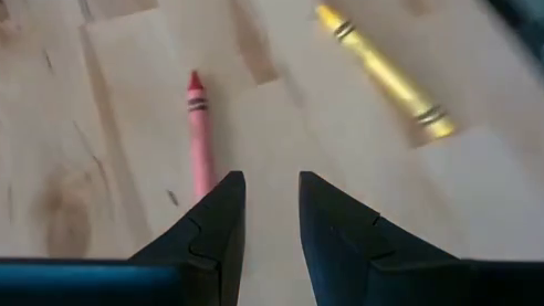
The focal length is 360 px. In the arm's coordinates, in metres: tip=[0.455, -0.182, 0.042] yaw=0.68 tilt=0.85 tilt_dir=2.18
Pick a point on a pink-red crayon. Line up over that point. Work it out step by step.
Pink-red crayon: pixel (201, 151)
Where the gripper would land: (258, 224)
Offset right in the picture ≈ -0.025 m
Offset up in the picture ≈ 0.031 m
Picture right, in the arm's axes = (cos(yaw), sin(yaw)) = (cos(0.68), sin(0.68)) = (0.778, 0.629)
Picture up, in the arm's axes = (-sin(yaw), cos(yaw)) = (-0.629, 0.778)
Move = offset right * picture right + offset up * picture up = -0.025 * (0.778, 0.629) + 0.031 * (-0.629, 0.778) = (-0.039, 0.008) m
New position = tip + move = (0.455, -0.182) + (-0.039, 0.008) = (0.416, -0.174) m
Length of the move = sqrt((-0.039)^2 + 0.008^2) = 0.040 m
Lined up before moving (within 0.02 m)? 0.040 >= 0.02, so no
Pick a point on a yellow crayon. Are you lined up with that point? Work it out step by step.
Yellow crayon: pixel (425, 112)
Where the gripper would land: (258, 224)
Offset right in the picture ≈ 0.083 m
Offset up in the picture ≈ 0.055 m
Picture right, in the arm's axes = (cos(yaw), sin(yaw)) = (cos(0.68), sin(0.68)) = (0.778, 0.629)
Picture up, in the arm's axes = (-sin(yaw), cos(yaw)) = (-0.629, 0.778)
Move = offset right * picture right + offset up * picture up = 0.083 * (0.778, 0.629) + 0.055 * (-0.629, 0.778) = (0.030, 0.095) m
New position = tip + move = (0.455, -0.182) + (0.030, 0.095) = (0.485, -0.087) m
Length of the move = sqrt(0.030^2 + 0.095^2) = 0.100 m
Lined up (within 0.02 m)? 0.100 >= 0.02, so no
